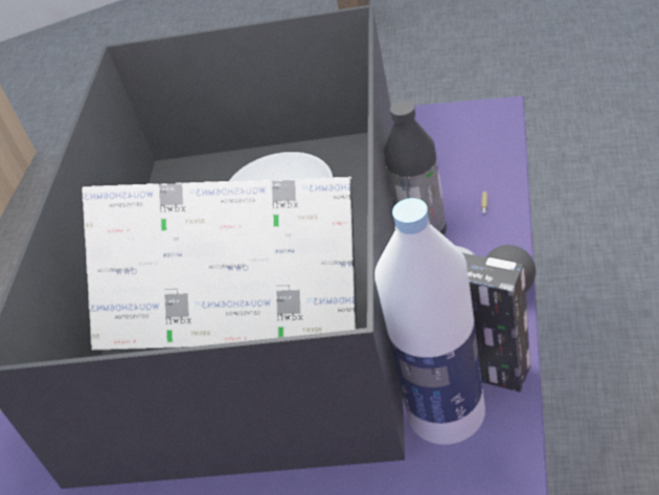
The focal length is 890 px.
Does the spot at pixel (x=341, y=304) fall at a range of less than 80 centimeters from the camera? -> No.
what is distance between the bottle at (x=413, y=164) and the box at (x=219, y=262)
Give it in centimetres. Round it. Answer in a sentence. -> The segment joining the bottle at (x=413, y=164) and the box at (x=219, y=262) has a length of 27 centimeters.
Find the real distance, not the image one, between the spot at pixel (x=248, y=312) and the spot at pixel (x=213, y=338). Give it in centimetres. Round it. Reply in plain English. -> Straight-line distance, the spot at pixel (x=248, y=312) to the spot at pixel (x=213, y=338): 5 centimeters.
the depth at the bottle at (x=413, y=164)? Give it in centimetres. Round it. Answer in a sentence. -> The bottle at (x=413, y=164) sits 111 centimeters from the camera.
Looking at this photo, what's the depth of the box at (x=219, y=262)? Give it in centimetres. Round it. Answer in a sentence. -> The depth of the box at (x=219, y=262) is 102 centimeters.
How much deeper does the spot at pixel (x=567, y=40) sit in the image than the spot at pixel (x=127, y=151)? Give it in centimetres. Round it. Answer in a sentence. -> The depth of the spot at pixel (x=567, y=40) minus the depth of the spot at pixel (x=127, y=151) comes out to 130 centimeters.
